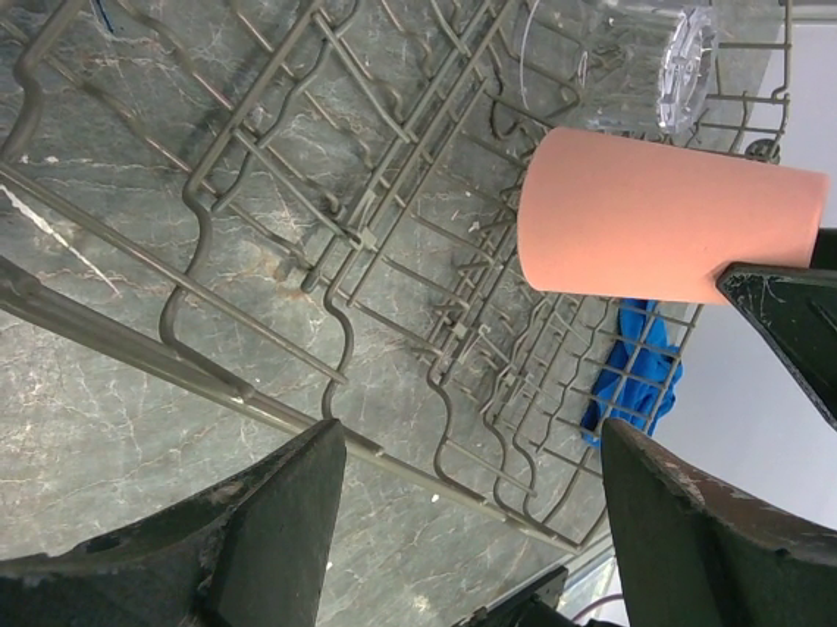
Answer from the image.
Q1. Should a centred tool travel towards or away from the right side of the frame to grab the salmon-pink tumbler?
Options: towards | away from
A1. towards

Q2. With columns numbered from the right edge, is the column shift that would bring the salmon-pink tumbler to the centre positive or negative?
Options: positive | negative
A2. positive

